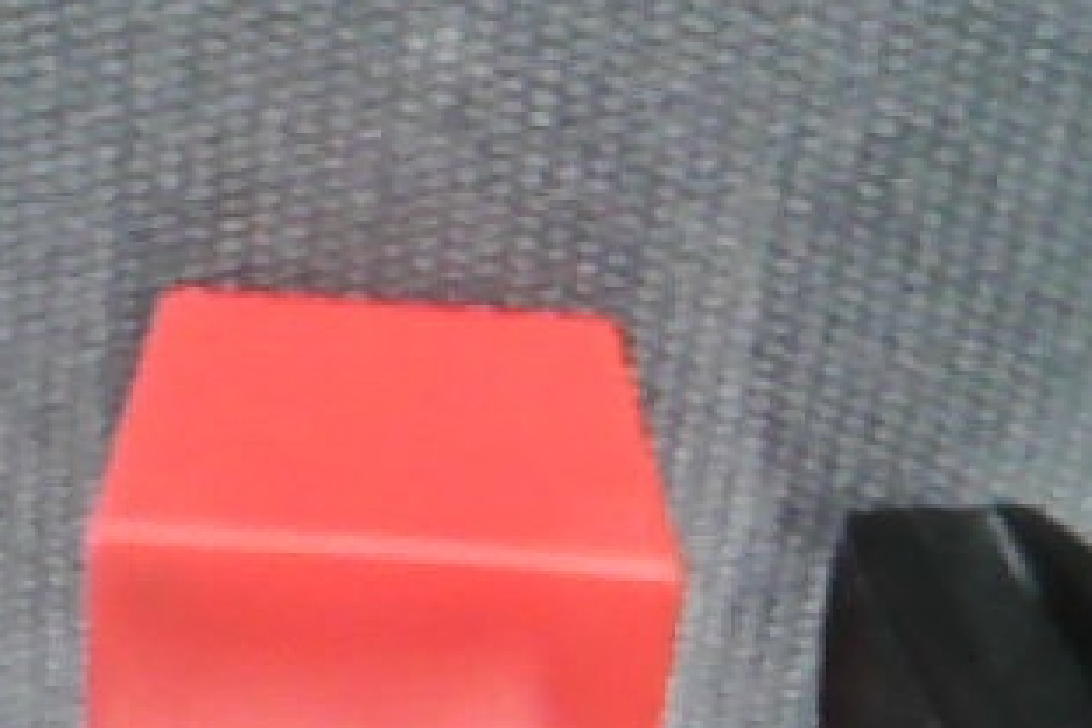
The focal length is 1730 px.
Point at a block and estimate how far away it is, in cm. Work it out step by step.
Position in the image: (386, 656)
Edge pixels: (85, 643), (669, 682)
Size in pixels = sqrt((669 - 85)^2 + (682 - 643)^2) = 585 px
Real size ≈ 3.2 cm
Distance = focal length * real size / size in pixels = 1730 * 3.2 / 585 = 9.5 cm
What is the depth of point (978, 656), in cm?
9.7
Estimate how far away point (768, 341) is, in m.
0.123
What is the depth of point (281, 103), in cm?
12.0
